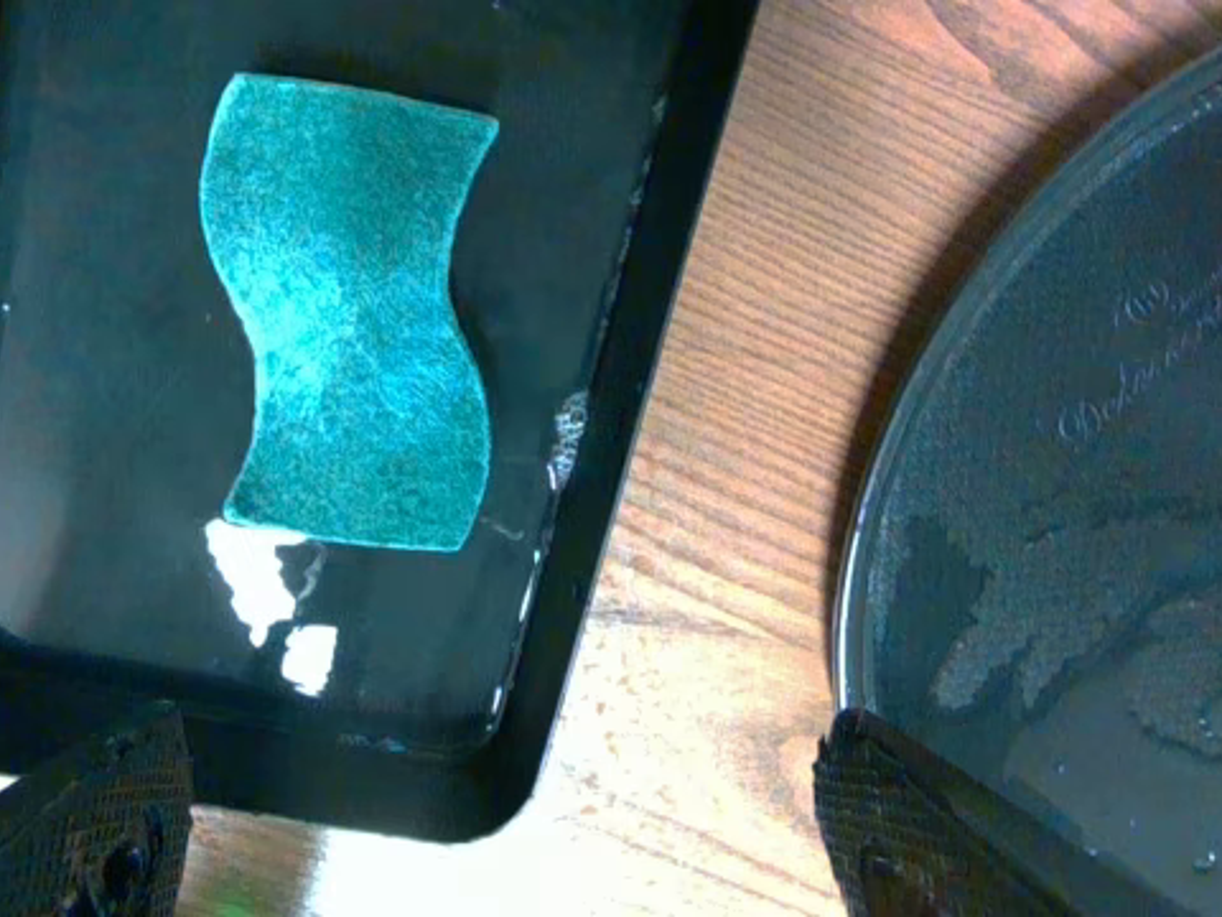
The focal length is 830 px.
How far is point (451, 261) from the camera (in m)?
0.233
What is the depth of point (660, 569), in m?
0.265
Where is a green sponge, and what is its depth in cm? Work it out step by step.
Position in the image: (342, 164)
Opposite edges: (342, 540), (349, 89)
Size in the image = √((349 - 342)² + (540 - 89)²) = 451 px
Real size ≈ 11.7 cm
Depth = focal length · real size / size in the image = 830 · 11.7 / 451 = 21.5 cm
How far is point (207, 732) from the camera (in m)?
0.248
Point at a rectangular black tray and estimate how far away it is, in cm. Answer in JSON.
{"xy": [49, 380], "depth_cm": 23.0}
